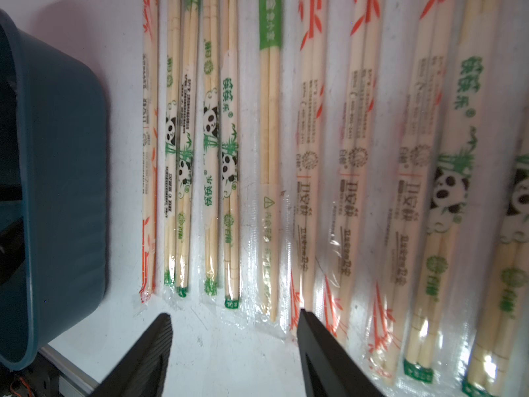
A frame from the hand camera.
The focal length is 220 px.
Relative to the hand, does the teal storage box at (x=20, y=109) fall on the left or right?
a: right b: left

b

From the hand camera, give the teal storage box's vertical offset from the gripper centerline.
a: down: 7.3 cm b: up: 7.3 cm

b

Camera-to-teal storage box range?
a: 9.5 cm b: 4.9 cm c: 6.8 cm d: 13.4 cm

d

